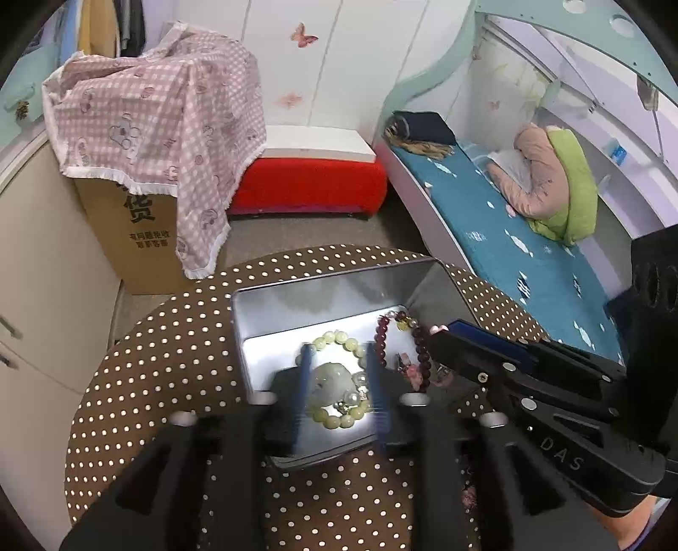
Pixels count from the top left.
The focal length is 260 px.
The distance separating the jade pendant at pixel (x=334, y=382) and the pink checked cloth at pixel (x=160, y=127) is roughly 59.3 cm.
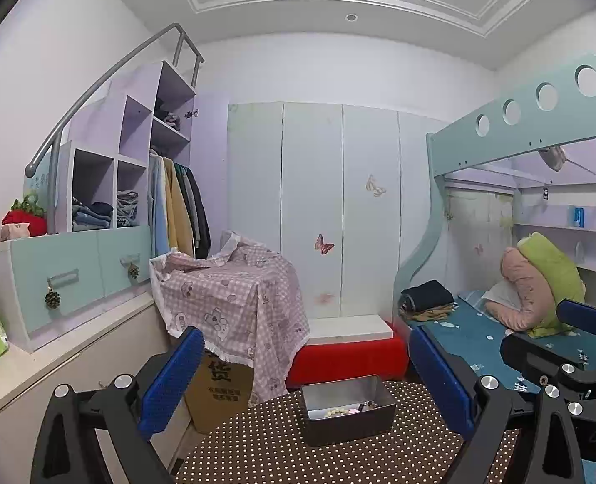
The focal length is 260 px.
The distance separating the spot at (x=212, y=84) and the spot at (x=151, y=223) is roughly 119.8 cm.
